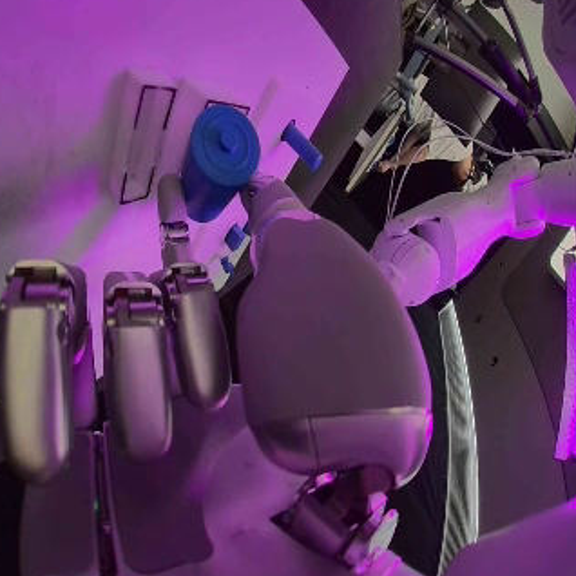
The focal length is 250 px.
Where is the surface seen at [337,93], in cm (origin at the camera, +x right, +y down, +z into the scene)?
(7.8, -20.6, 29.0)

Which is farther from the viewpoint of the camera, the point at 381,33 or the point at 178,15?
the point at 381,33

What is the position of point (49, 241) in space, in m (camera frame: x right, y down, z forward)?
(-0.121, -0.016, 0.084)

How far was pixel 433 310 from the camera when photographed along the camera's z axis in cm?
290.2

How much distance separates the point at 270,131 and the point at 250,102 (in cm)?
4.3

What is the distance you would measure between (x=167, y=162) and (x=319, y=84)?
192mm

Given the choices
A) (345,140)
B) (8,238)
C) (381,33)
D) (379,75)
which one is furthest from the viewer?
(345,140)

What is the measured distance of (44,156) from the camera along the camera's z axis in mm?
58

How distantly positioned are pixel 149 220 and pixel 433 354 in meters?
2.763

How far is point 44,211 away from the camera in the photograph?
0.072 meters

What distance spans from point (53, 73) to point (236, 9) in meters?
0.093

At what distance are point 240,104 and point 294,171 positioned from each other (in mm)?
252

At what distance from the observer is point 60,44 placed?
0.039 meters

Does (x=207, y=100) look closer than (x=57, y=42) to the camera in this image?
No

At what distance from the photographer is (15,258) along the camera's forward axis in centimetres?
6.8

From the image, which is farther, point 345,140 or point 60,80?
point 345,140

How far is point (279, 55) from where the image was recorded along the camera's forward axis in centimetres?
14.2

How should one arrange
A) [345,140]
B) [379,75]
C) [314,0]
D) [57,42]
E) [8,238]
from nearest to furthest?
[57,42]
[8,238]
[314,0]
[379,75]
[345,140]

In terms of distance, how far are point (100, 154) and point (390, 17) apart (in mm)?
402

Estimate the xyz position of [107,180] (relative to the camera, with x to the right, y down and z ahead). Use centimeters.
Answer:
(-9.1, -4.4, 9.6)

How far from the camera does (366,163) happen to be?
1602 millimetres

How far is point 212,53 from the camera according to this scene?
9.8 centimetres

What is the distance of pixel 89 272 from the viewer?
0.414 feet
